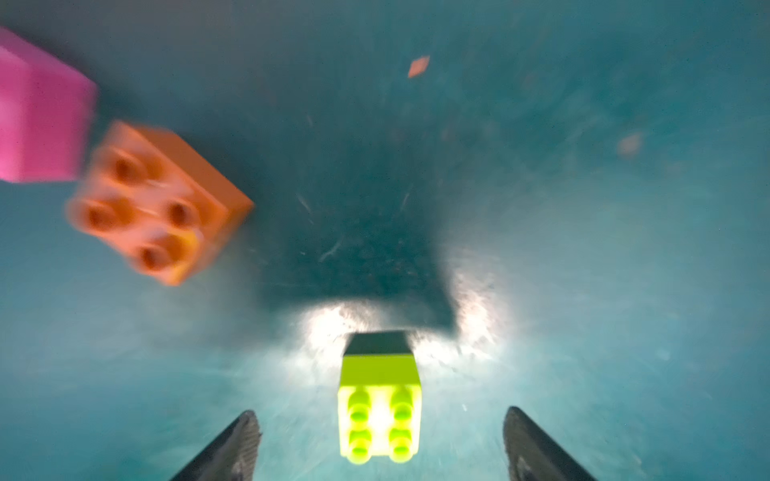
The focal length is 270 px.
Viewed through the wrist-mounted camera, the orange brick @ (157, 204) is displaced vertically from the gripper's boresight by 62 millimeters up.
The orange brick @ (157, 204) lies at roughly 83 millimeters from the camera.
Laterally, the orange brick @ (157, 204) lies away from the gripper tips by 69 millimeters to the left.
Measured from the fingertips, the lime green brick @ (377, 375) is 11 millimeters away.
